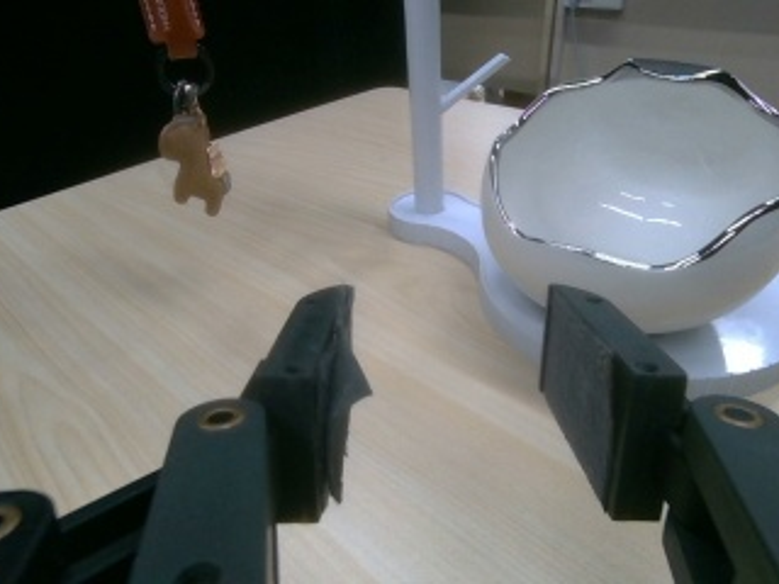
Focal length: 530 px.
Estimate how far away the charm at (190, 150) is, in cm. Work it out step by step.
True size ≈ 6.2 cm
Endpoints: (173, 95), (211, 216)
Size in the image = √((211 - 173)² + (216 - 95)²) = 127 px
Distance from the camera = focal length · true size / size in the image = 530 · 6.2 / 127 = 25.9 cm
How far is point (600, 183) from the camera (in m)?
0.283
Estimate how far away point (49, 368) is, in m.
0.270
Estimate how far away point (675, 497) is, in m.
0.071
